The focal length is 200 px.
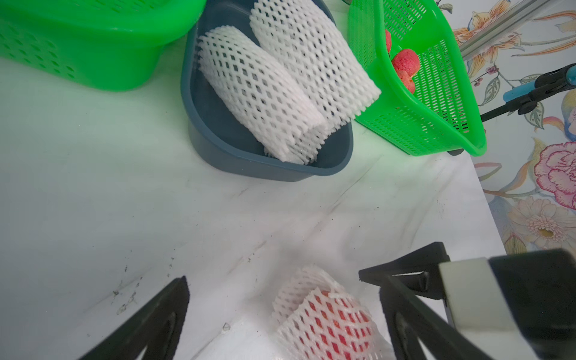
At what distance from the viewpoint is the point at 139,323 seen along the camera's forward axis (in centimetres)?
6.7

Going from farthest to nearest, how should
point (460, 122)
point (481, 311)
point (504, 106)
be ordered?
point (504, 106) → point (460, 122) → point (481, 311)

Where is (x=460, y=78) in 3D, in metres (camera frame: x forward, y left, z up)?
(0.388, -0.339, 0.175)

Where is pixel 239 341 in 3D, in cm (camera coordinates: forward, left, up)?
(16.4, 3.8, -12.7)

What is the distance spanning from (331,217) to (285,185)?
0.232 feet

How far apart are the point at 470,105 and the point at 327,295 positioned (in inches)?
16.62

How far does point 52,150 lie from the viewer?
14.0cm

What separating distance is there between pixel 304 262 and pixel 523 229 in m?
0.682

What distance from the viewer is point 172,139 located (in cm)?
18.0

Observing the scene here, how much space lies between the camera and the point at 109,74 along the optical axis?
142mm

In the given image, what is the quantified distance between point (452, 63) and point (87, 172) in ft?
1.947

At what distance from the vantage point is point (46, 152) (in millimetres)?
138

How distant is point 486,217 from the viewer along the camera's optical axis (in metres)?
0.494

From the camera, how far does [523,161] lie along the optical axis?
1.756 feet

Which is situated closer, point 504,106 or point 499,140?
point 504,106

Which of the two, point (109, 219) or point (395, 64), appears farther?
point (395, 64)

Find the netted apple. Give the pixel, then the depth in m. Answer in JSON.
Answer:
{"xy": [331, 324], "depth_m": 0.140}

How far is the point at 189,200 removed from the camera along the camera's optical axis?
174 mm
